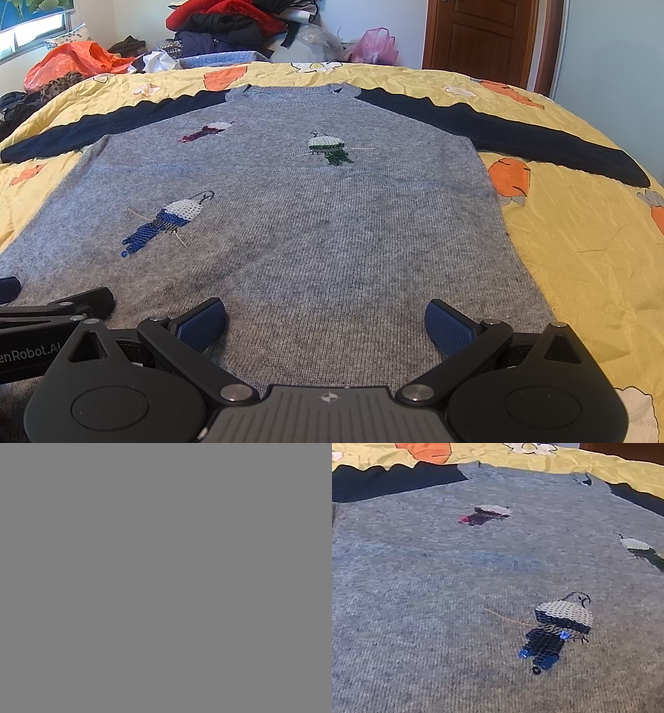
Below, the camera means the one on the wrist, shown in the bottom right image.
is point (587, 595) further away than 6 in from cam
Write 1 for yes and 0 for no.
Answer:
1
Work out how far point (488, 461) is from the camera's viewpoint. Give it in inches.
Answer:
About 20.0 in from the camera.
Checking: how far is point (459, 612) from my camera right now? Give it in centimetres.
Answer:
I'd say 20.1 cm.
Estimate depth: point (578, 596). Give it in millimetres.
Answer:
That's 234 mm.
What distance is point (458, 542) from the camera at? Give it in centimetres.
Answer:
Approximately 28.0 cm.
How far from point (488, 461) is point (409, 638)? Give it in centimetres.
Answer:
Best guess: 38.3 cm.
